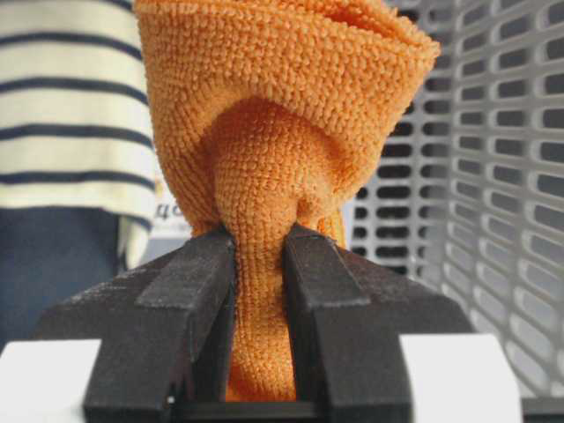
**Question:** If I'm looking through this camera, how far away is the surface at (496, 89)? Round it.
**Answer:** The surface at (496, 89) sits about 0.32 metres away.

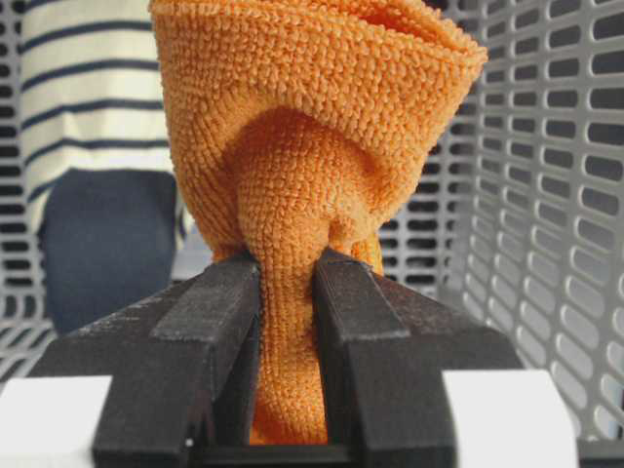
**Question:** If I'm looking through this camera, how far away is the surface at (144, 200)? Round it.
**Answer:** The surface at (144, 200) sits about 0.35 metres away.

